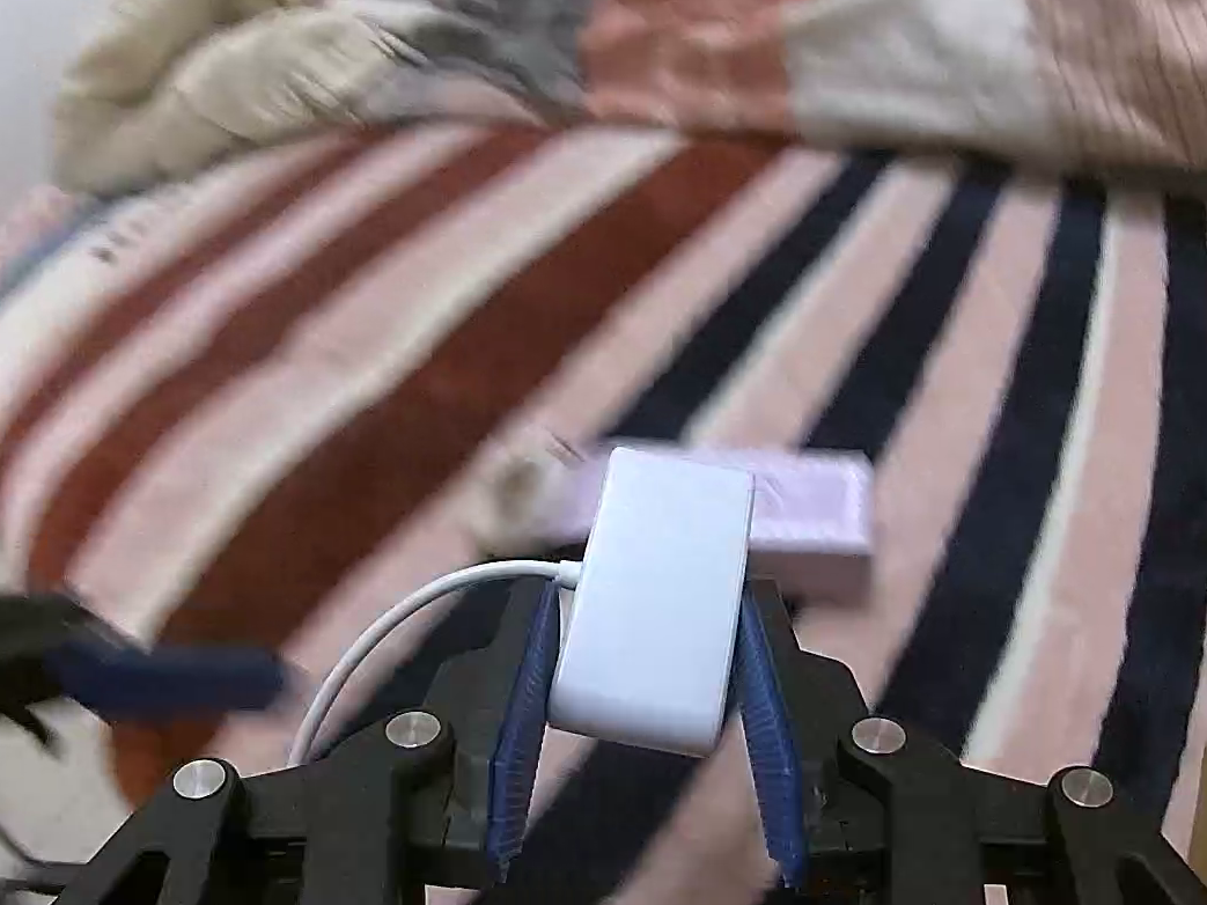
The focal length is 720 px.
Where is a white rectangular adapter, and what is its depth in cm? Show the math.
Position in the image: (650, 628)
Opposite edges: (629, 744), (687, 462)
Span in the image = √((687 - 629)² + (744 - 462)²) = 288 px
Actual span ≈ 4.8 cm
Distance = focal length × actual span / span in the image = 720 × 4.8 / 288 = 12.0 cm
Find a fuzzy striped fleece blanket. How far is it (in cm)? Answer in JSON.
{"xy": [1140, 425], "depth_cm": 24.7}
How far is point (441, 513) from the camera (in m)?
0.261
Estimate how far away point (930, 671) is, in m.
0.197
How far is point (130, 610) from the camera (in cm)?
24.4
